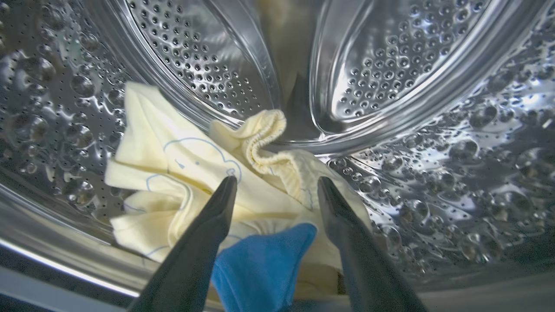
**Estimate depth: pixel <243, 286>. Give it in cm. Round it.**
14 centimeters

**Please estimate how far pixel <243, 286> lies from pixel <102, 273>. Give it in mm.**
89 millimeters

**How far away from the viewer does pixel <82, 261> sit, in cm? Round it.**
13 centimeters

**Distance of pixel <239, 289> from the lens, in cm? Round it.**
14 centimeters

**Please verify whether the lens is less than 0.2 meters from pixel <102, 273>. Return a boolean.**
True

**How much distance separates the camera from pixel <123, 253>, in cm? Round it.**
14 centimeters

